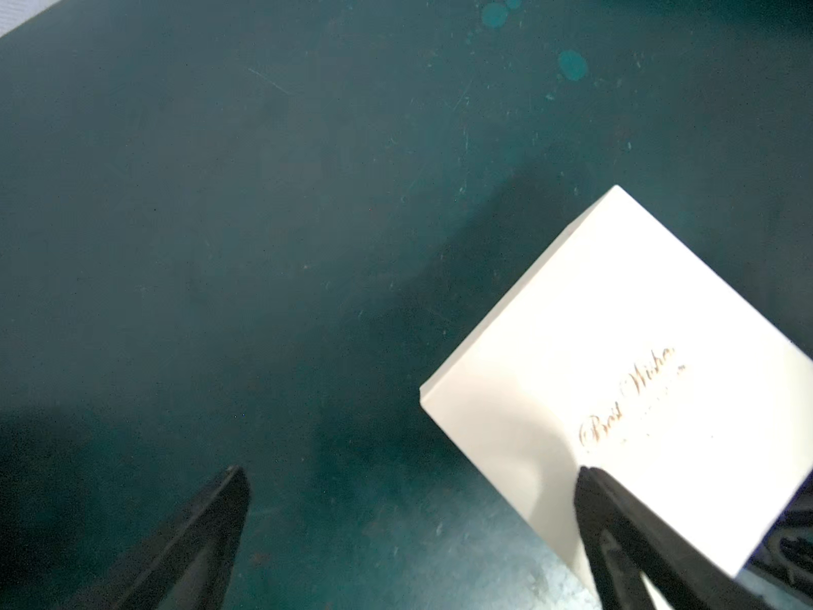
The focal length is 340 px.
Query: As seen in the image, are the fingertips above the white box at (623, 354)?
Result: no
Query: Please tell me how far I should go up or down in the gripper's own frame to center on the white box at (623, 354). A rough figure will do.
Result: up by 3 centimeters
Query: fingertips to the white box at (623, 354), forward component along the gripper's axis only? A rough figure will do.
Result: 2 centimeters
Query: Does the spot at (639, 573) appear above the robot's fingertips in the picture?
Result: no
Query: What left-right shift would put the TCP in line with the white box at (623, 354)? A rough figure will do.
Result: right by 6 centimeters
